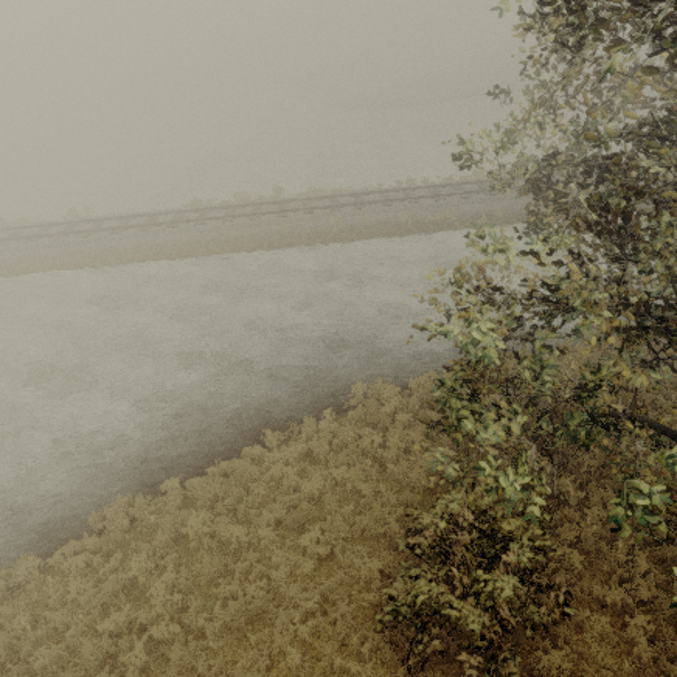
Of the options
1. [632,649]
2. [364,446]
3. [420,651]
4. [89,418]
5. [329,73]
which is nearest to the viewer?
[420,651]

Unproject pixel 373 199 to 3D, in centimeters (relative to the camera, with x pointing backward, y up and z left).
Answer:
(-2692, 778, -199)

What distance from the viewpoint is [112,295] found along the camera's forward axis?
22.4 meters

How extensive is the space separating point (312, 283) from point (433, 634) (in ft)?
50.3

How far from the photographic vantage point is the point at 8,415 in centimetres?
1648

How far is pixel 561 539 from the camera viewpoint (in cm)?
1066

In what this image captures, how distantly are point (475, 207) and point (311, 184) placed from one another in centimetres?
1219

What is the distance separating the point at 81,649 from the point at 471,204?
23467 millimetres

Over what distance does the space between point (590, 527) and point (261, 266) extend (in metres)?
17.3

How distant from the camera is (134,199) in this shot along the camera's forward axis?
109 ft

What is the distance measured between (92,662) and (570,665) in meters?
8.49

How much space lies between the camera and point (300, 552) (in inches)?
446

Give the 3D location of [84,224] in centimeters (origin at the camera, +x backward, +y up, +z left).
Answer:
(-2750, 634, 1373)

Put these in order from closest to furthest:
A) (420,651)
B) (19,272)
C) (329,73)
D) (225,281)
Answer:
(420,651) → (225,281) → (19,272) → (329,73)

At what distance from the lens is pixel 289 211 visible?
26.2 meters

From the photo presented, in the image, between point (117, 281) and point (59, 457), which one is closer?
point (59, 457)

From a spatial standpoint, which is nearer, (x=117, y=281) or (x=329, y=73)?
(x=117, y=281)

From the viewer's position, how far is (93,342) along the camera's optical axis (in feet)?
63.8

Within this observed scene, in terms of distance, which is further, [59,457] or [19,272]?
[19,272]

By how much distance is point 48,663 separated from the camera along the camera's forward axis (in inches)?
393
